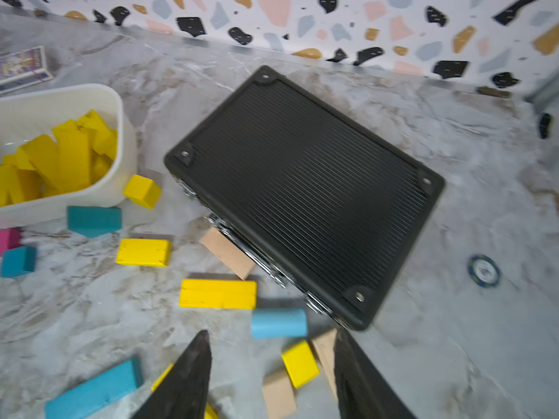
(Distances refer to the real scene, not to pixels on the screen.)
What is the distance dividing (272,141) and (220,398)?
0.282 m

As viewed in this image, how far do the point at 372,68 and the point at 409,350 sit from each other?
448mm

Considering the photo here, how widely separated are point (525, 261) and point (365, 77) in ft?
1.158

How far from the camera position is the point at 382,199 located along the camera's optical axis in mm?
279

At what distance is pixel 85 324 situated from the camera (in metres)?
0.273

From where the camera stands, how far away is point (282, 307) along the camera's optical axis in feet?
0.950

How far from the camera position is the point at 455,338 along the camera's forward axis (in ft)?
0.942

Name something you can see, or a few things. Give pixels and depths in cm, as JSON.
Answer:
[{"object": "yellow cube", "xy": [299, 363], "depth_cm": 24.5}, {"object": "white tub", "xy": [51, 94], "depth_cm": 31.1}]

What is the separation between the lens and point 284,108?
32.0 centimetres

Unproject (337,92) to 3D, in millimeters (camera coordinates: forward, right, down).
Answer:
(416, 101, -193)

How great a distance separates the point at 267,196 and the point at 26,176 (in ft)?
1.033

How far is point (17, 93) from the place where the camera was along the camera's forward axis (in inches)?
15.09

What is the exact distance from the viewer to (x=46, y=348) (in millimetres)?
263

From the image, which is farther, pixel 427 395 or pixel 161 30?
pixel 161 30

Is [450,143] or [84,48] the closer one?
[450,143]

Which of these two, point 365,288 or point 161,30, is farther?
point 161,30

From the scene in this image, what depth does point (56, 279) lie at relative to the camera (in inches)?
11.37

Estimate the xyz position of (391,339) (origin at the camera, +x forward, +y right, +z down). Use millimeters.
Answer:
(283, 133, 143)
